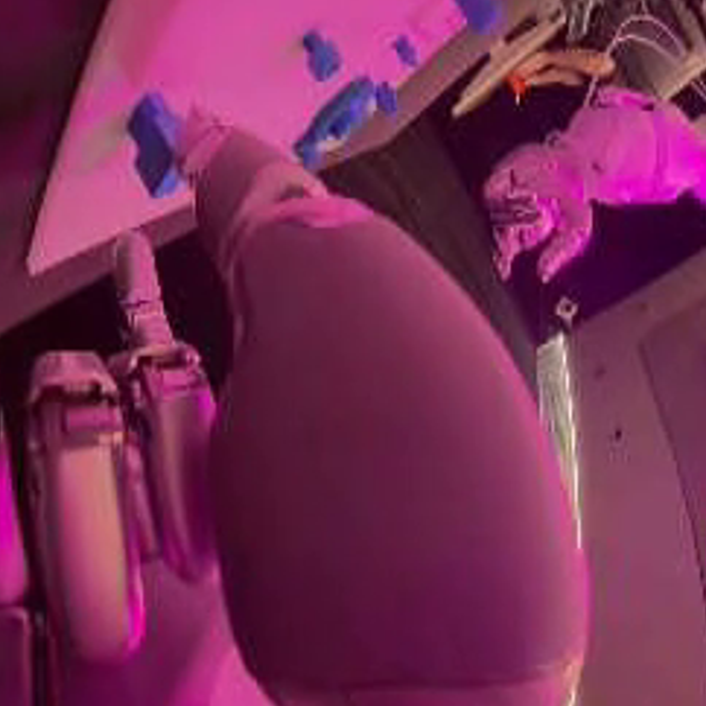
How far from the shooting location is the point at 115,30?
0.262 feet

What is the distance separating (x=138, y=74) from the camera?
9.4 cm

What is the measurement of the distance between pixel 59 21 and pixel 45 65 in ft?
0.04

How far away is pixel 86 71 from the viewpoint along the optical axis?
0.277ft

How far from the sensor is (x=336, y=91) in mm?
266

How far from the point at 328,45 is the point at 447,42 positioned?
1.020 feet

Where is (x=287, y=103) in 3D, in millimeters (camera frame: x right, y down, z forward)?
(-35, -118, 212)

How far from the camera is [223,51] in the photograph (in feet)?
0.38

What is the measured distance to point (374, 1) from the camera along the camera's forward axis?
0.16 metres

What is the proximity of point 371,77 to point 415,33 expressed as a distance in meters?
0.05

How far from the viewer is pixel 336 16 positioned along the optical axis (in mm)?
150

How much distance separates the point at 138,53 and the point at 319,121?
8.14 inches

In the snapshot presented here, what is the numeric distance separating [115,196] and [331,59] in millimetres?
116

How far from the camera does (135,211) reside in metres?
0.19

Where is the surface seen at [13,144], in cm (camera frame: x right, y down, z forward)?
(-10.4, -5.3, 8.4)

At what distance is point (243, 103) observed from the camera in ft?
0.55

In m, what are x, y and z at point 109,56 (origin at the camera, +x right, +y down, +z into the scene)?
(-0.067, -0.070, 0.085)
